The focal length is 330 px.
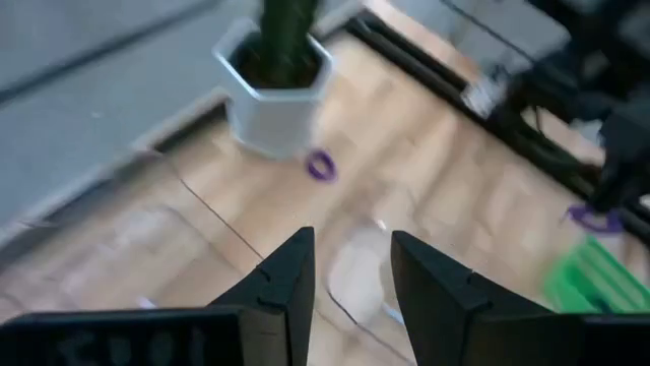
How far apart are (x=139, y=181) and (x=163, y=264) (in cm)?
11.8

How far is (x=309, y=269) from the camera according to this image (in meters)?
0.085

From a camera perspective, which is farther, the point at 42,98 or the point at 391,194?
the point at 42,98

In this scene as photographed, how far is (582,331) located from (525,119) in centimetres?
73.8

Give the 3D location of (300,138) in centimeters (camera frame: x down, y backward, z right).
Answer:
(-6.8, -47.1, -4.0)

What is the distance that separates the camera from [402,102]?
24.59 inches

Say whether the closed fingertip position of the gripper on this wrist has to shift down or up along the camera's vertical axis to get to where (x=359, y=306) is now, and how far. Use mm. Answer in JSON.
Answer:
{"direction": "down", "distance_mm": 135}

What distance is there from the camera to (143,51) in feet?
5.510

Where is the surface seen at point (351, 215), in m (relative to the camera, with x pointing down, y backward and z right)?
(0.042, -0.483, 0.035)

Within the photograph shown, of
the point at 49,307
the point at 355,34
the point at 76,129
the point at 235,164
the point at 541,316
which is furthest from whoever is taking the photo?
the point at 76,129

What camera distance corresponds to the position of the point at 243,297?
2.49 inches

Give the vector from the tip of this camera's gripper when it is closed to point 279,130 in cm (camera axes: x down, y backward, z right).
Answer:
(-9.3, -32.4, -7.3)

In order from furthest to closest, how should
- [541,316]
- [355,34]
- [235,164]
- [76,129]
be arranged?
1. [76,129]
2. [355,34]
3. [235,164]
4. [541,316]

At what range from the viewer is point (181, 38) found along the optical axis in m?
1.786

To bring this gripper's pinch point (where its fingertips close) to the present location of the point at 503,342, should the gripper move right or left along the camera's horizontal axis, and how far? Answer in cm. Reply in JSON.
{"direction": "right", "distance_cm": 1.7}

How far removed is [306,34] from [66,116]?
1.544 metres

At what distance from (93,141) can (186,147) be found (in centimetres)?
121.3

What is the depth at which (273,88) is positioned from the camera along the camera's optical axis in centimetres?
39.1

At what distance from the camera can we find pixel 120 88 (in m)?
1.537

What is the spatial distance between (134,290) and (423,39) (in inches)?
28.15

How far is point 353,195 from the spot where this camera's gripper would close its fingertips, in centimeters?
39.2

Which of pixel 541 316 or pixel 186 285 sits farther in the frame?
pixel 186 285

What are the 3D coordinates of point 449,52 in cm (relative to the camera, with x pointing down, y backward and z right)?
(-29.9, -72.9, 27.1)

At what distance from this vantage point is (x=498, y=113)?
627 mm

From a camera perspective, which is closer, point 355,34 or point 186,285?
point 186,285

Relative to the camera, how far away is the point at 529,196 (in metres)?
0.589

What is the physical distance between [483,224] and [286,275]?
0.534 meters
